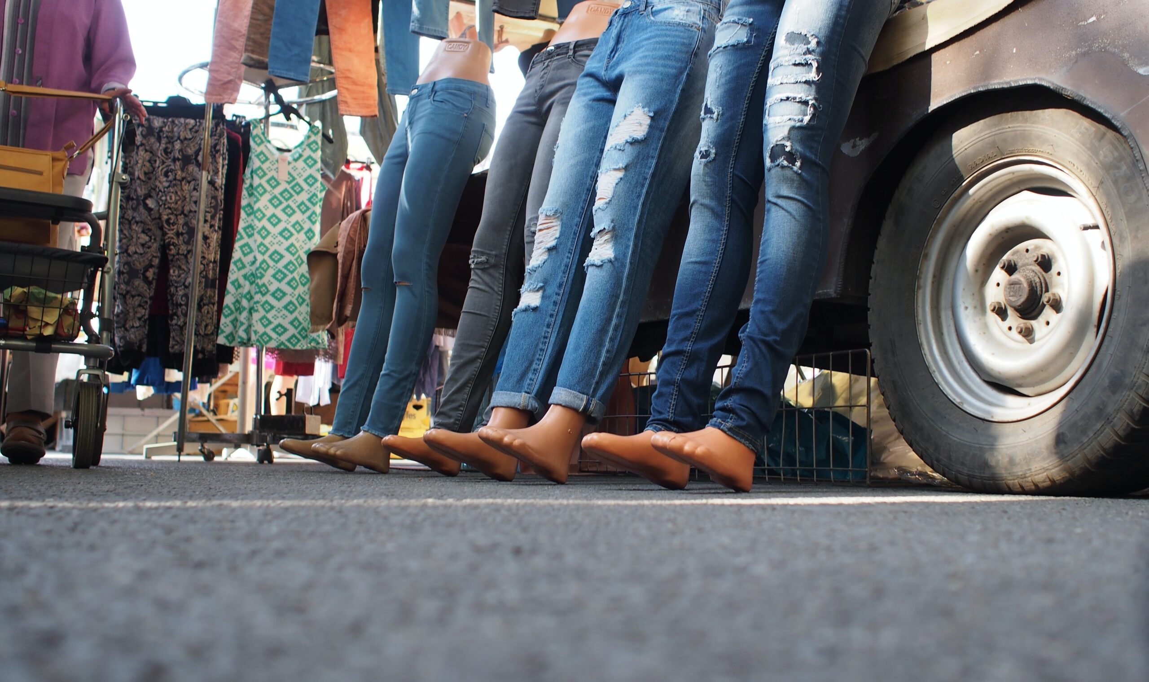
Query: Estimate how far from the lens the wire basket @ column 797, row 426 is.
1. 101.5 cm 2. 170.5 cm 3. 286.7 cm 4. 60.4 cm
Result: 3
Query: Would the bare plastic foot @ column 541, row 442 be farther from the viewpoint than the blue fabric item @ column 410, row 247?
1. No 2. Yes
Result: 1
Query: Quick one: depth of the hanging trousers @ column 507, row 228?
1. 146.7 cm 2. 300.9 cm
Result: 2
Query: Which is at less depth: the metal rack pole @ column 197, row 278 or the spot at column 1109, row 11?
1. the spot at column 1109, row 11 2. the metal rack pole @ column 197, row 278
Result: 1
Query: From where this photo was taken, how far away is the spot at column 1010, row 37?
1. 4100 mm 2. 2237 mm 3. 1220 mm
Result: 2
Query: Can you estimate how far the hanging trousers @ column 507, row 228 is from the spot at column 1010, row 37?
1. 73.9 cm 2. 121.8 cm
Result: 2
